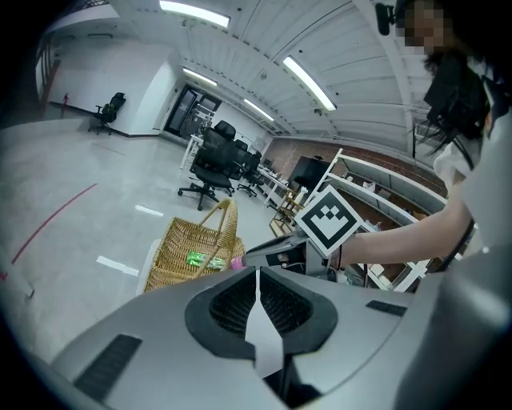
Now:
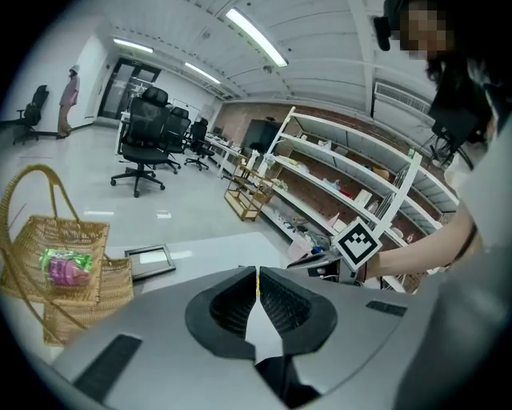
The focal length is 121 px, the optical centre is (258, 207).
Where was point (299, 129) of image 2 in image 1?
[345, 169]
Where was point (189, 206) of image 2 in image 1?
[240, 227]
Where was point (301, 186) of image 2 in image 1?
hidden
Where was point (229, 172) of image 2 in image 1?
[274, 202]
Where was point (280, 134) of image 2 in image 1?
[327, 173]
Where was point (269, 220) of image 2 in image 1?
hidden
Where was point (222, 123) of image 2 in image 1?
[271, 156]
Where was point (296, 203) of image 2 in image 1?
hidden
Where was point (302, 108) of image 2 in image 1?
[348, 148]
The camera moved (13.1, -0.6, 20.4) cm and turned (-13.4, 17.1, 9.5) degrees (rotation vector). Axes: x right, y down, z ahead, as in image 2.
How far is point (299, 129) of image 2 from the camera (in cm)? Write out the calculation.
In image 1: (345, 169)
Lens distortion: too large to triangulate
Estimated depth ≈ 224.5 cm
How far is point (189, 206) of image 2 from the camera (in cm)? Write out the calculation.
In image 1: (240, 227)
Lens distortion: too large to triangulate
Estimated depth ≈ 137.8 cm
